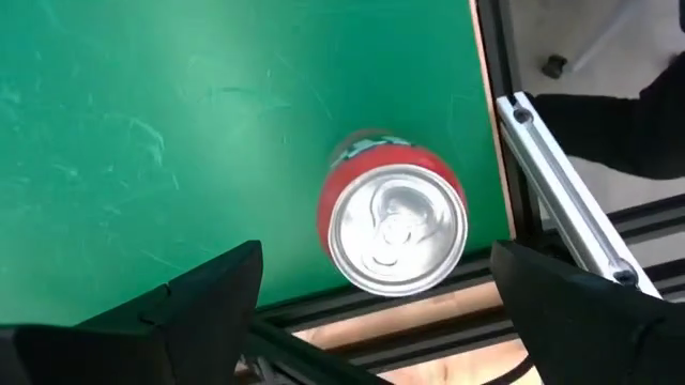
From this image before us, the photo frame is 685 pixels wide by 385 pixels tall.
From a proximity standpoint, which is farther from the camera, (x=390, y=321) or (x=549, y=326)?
(x=390, y=321)

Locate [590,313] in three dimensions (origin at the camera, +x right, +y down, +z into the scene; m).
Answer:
(0.049, 0.024, 0.069)

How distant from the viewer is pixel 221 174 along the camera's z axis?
25.7 centimetres

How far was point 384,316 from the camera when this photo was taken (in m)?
0.287

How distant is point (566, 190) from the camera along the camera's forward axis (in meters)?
0.193

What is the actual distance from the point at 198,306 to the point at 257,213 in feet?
0.660

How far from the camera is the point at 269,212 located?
0.268 meters

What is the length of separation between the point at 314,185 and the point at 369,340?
0.139 meters

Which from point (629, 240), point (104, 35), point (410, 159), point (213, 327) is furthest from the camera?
point (629, 240)

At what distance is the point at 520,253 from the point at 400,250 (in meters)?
0.071

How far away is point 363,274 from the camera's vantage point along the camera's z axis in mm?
159

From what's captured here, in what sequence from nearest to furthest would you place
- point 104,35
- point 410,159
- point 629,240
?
point 410,159 → point 104,35 → point 629,240

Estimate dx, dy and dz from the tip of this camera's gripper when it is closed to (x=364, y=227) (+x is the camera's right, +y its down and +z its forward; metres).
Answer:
(-0.002, -0.005, 0.046)

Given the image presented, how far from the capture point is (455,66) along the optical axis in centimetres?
26.0

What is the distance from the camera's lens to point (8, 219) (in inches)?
9.73

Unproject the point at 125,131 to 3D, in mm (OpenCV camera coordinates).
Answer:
(-156, -46, 244)

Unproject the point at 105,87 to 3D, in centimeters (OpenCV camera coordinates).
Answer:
(-16.5, -7.5, 23.6)

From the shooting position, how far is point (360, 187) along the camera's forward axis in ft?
0.494

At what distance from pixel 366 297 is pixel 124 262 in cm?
18.9

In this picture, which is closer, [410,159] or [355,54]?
[410,159]

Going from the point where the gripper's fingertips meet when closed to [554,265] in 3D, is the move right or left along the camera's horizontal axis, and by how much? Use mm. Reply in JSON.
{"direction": "right", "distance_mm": 41}

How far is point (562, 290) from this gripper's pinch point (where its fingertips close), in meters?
0.051

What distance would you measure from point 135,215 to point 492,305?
0.295 m

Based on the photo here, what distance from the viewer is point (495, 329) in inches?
11.43

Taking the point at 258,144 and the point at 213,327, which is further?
the point at 258,144

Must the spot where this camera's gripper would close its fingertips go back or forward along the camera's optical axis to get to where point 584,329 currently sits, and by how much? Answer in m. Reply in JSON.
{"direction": "back", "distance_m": 0.039}

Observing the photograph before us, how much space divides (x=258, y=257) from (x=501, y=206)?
0.241m
